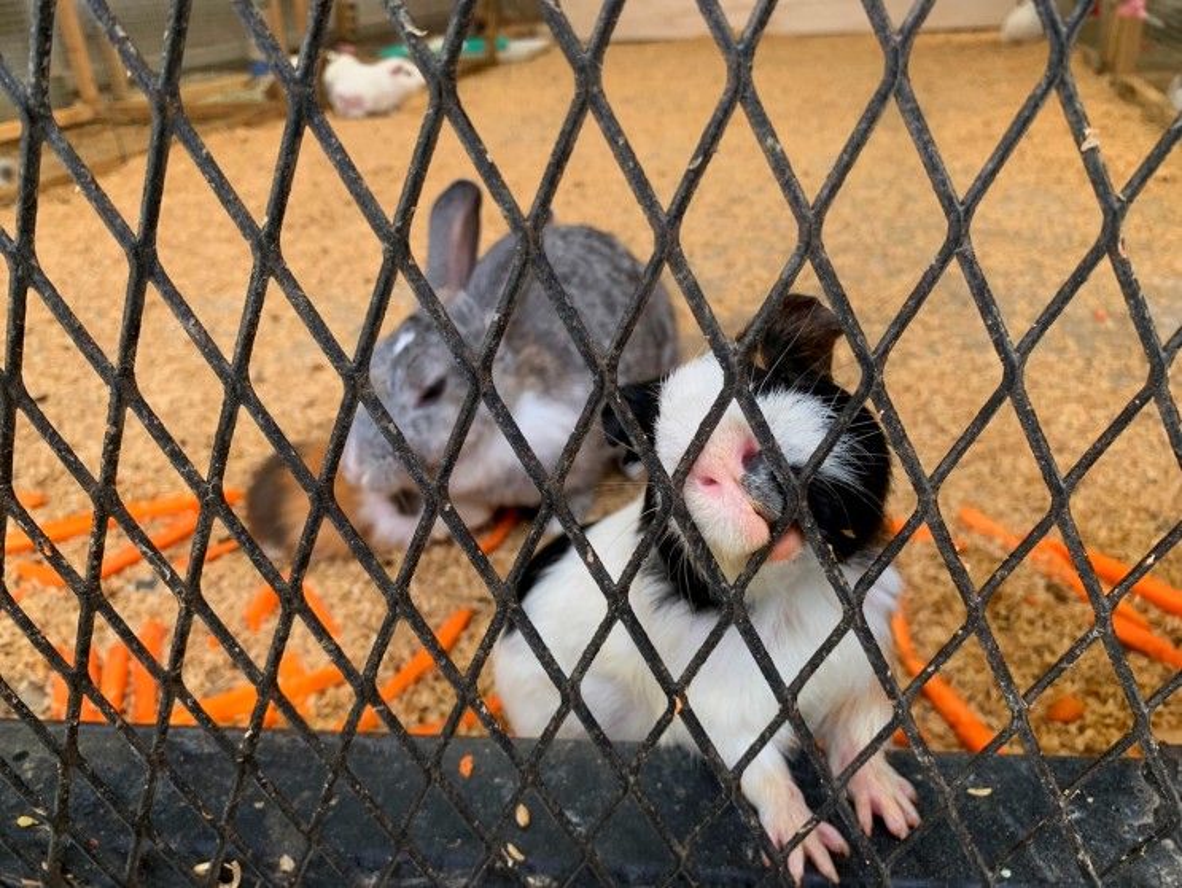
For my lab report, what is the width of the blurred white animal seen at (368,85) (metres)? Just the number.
0.100
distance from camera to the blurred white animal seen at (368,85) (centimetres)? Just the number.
321.4
